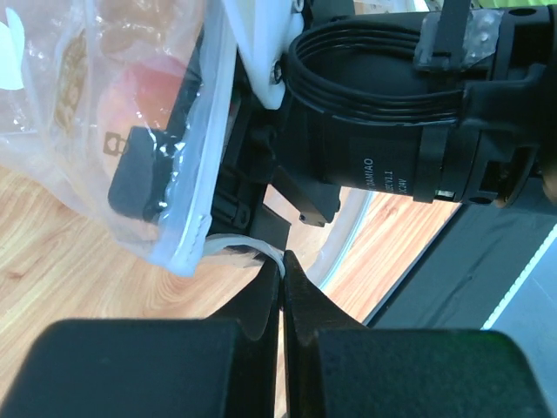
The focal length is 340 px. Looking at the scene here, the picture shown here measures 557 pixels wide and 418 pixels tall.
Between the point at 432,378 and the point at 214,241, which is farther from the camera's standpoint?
the point at 214,241

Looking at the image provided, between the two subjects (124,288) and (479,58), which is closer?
(479,58)

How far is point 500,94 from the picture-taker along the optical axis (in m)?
0.073

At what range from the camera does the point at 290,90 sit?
0.086 meters

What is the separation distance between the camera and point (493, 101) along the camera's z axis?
0.074 metres

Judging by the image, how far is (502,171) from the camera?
85mm

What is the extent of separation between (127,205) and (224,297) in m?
0.233

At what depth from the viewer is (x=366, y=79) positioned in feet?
0.291

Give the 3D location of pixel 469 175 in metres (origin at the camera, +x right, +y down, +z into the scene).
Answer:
(0.047, -0.009, 0.086)

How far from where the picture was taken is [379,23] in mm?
90

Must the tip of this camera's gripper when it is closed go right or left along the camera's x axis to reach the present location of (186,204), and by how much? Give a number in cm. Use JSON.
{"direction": "left", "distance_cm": 2.0}

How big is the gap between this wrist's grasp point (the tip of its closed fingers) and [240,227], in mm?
47

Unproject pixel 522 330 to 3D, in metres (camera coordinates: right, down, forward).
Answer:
(0.294, 0.147, 0.414)

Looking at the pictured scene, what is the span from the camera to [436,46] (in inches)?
3.21

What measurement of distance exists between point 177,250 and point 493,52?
0.086m

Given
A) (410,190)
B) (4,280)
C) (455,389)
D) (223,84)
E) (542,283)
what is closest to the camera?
(455,389)

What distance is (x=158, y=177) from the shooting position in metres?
0.077

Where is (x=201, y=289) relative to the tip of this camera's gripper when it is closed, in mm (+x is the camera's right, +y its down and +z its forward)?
(-70, 46, 141)

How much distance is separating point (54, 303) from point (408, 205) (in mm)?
326

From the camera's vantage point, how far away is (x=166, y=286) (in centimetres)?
28.1

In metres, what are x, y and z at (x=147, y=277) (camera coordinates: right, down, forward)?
(-0.112, 0.054, 0.276)

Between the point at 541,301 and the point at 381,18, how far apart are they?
46.8cm

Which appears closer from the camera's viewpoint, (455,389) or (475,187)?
(455,389)

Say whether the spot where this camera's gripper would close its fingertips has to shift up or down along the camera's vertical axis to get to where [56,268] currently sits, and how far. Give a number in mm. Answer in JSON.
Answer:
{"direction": "down", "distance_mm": 23}

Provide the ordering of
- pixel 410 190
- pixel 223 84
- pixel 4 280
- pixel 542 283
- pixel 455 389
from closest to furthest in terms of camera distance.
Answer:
pixel 455 389 → pixel 223 84 → pixel 410 190 → pixel 4 280 → pixel 542 283

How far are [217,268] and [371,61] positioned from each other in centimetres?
23.6

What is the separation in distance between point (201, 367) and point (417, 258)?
364 mm
